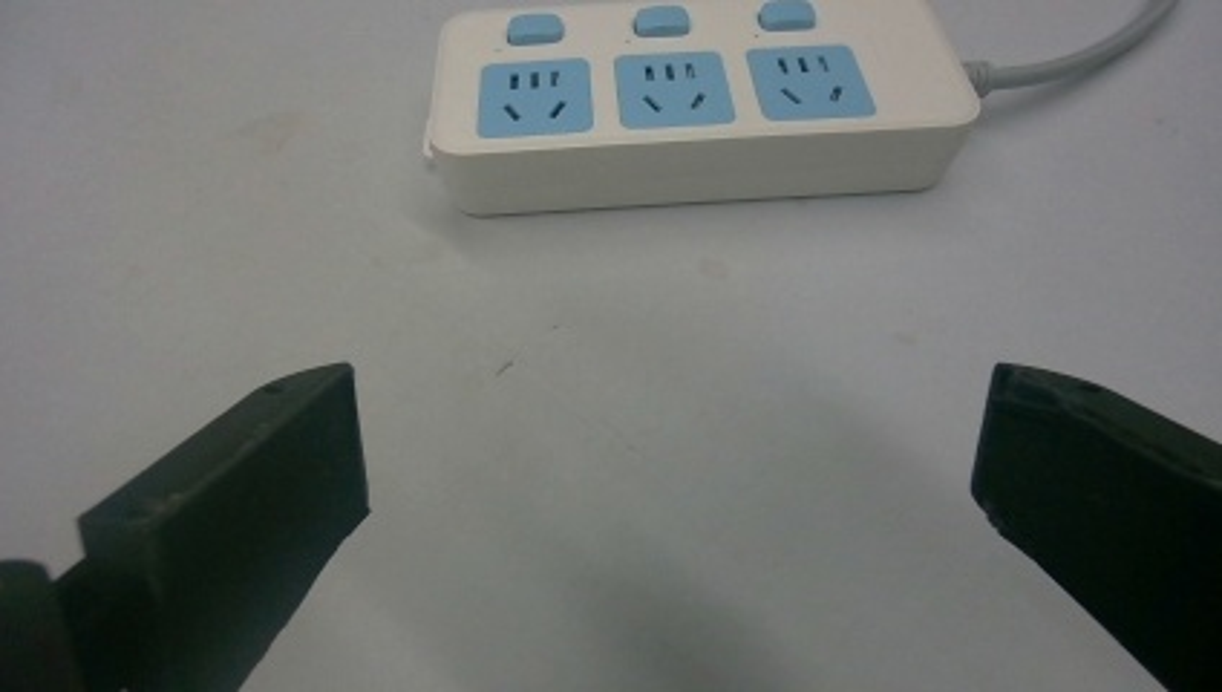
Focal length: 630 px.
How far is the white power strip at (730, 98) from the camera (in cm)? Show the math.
True span ≈ 16.3 cm
Edge pixels: (431, 115), (969, 86)
Span in the image = √((969 − 431)² + (115 − 86)²) = 539 px
Distance = focal length × true span ÷ span in the image = 630 × 16.3 ÷ 539 = 19.1 cm
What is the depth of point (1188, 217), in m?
0.198
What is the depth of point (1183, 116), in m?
0.221
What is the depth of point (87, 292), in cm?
19.2
